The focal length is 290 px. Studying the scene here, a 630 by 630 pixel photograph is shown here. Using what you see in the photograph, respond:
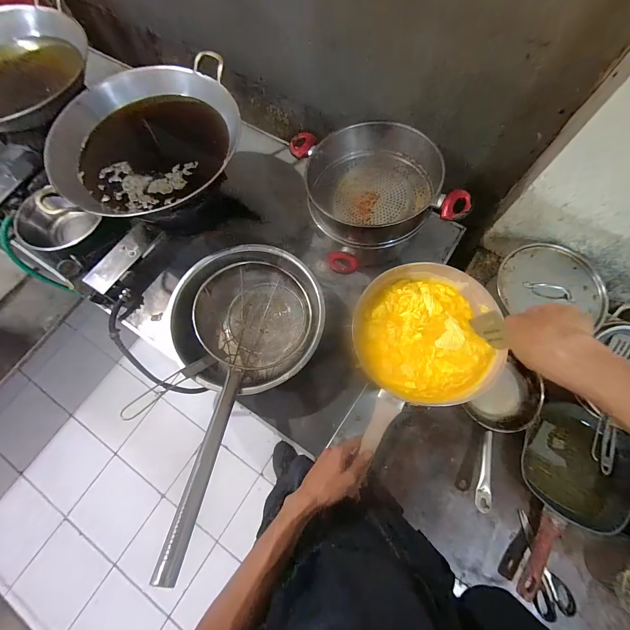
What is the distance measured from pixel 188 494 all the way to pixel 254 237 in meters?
0.772

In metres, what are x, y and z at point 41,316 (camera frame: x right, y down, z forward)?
(-1.295, 0.009, 1.388)

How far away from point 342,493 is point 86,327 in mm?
1529

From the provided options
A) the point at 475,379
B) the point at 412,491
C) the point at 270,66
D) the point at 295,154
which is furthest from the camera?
the point at 270,66

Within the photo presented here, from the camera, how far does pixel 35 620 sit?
115.2 centimetres

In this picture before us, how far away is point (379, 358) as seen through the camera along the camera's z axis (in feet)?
2.038

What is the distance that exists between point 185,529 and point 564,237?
97.9 cm

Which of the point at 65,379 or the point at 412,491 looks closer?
the point at 412,491

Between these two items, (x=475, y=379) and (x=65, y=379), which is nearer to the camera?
(x=475, y=379)

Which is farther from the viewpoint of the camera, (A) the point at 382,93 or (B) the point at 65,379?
(B) the point at 65,379

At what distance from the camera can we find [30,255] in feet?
2.983

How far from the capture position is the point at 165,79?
2.480 ft

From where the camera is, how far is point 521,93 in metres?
0.655

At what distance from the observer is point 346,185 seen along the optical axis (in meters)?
0.823

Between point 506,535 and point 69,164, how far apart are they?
4.495ft

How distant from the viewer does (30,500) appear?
1.256 meters

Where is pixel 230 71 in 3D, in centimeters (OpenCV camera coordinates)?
(-30.8, -88.4, 106.5)

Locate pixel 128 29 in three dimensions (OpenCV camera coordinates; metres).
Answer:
(-0.713, -1.094, 1.123)

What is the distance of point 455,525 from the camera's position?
66.6 centimetres

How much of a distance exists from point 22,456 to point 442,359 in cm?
182.0

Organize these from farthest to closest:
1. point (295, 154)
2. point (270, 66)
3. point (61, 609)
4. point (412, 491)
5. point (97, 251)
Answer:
point (61, 609) > point (270, 66) > point (97, 251) > point (295, 154) > point (412, 491)

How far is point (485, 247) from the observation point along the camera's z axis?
0.875m

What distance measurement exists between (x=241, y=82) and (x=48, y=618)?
2.173 meters
